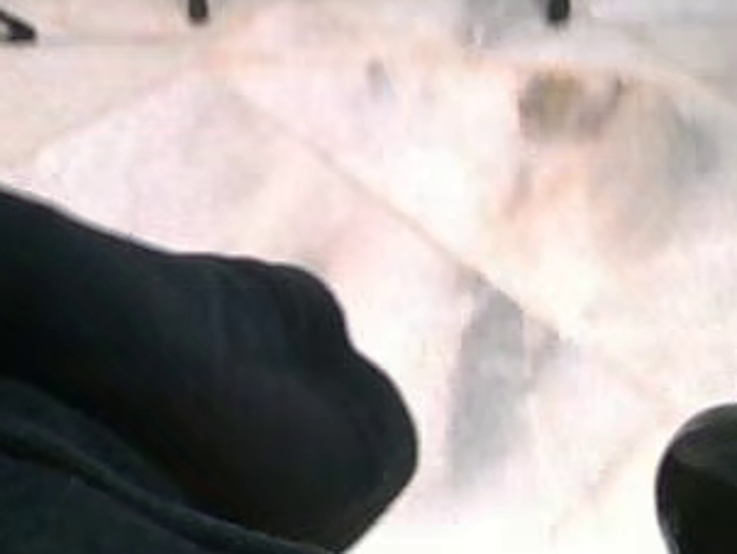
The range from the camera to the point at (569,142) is 92.5 cm.
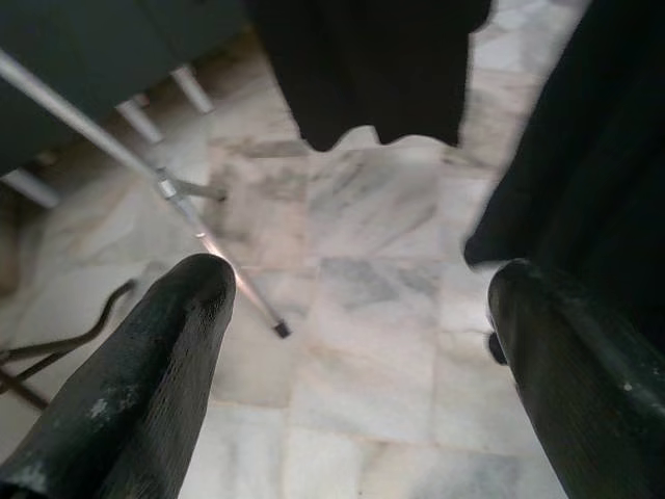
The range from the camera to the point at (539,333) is 7.9 cm.
